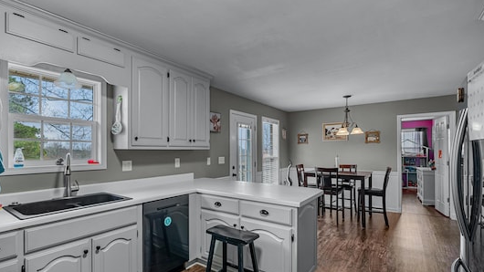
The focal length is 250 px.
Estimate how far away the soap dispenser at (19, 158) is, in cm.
202.5
